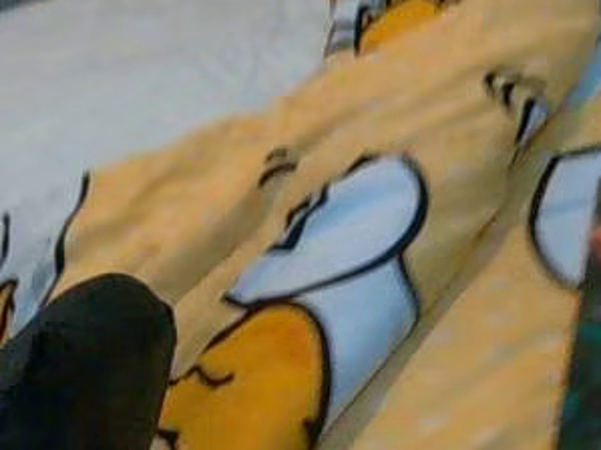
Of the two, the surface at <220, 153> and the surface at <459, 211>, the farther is the surface at <220, 153>.
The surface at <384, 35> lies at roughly 62 centimeters from the camera.
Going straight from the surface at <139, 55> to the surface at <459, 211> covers 60 centimeters.
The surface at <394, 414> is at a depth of 35 centimeters.
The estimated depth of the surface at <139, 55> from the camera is 92 centimeters.
